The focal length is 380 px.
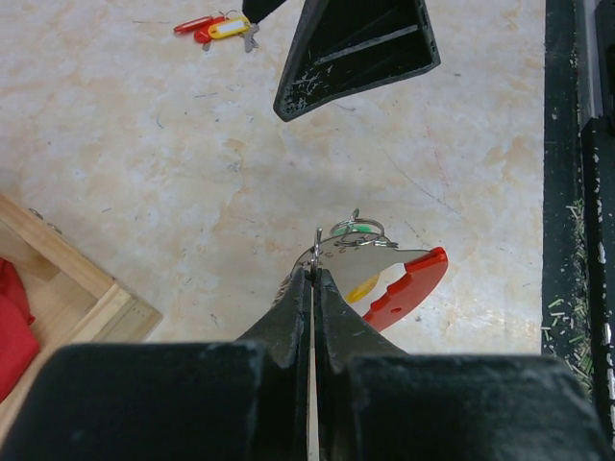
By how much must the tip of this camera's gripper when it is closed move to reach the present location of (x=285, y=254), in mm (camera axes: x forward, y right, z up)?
(150, -22, 0)

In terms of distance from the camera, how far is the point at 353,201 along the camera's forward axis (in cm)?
32.0

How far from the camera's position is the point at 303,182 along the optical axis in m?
0.33

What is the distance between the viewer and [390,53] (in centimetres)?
16.8

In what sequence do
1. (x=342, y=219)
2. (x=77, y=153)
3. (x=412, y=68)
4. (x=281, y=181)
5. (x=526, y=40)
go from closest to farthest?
1. (x=412, y=68)
2. (x=342, y=219)
3. (x=281, y=181)
4. (x=77, y=153)
5. (x=526, y=40)

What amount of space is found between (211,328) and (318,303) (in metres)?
0.19

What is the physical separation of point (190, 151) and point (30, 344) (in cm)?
19.8

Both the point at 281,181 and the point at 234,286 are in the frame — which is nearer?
the point at 234,286

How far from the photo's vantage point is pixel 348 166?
0.34 m

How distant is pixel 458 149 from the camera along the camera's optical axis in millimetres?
340

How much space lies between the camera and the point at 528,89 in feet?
1.22

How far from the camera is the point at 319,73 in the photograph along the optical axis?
6.74 inches

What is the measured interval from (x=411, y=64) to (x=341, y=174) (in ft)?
0.55

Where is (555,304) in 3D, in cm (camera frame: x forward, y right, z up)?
(28.7, 18.8, -5.7)

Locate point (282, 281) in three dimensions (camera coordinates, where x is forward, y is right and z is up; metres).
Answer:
(0.288, -0.022, -0.039)

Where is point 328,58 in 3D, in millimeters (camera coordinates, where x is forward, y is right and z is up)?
(166, 7, 77)

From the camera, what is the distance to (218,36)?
42.2 centimetres

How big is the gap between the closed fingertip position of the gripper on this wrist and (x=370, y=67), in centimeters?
10.2

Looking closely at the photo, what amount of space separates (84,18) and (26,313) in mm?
377

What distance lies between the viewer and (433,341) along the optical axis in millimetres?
263

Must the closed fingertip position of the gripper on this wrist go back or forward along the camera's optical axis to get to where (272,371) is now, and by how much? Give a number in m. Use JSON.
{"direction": "back", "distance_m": 0.108}

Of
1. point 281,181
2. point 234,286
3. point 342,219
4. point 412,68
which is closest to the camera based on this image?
point 412,68

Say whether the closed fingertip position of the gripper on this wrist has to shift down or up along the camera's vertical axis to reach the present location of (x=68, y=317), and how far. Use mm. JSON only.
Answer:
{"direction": "down", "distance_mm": 45}

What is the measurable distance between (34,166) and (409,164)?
35.1 centimetres

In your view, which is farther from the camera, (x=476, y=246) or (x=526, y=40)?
(x=526, y=40)

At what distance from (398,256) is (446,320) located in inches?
5.08

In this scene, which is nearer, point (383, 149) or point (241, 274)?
point (241, 274)
